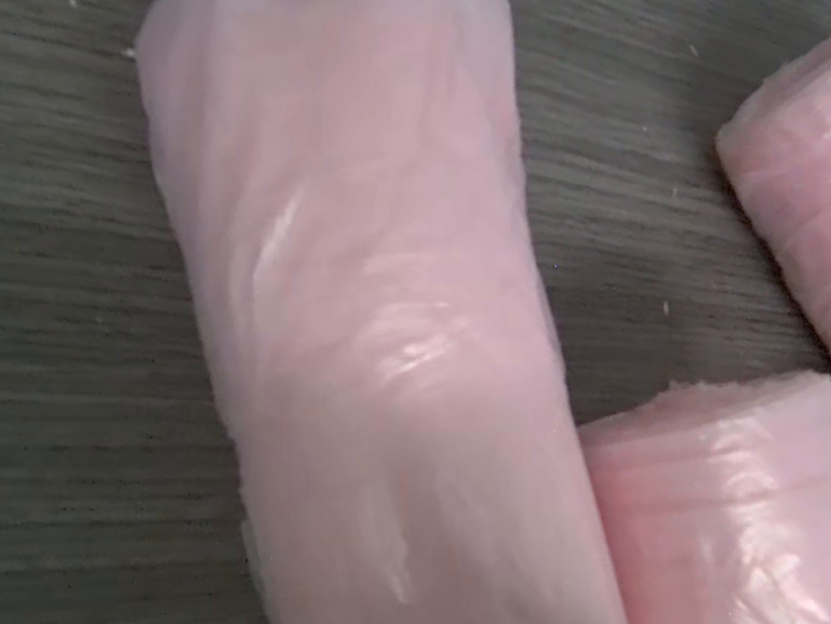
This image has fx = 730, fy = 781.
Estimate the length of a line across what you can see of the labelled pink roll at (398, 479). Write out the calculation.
True size ≈ 4.7 cm
Opposite edges: (247, 512), (577, 442)
Size in pixels = √((577 - 247)² + (512 - 442)²) = 337 px
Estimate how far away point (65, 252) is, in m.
0.116
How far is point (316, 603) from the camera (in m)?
0.095
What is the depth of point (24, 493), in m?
0.111
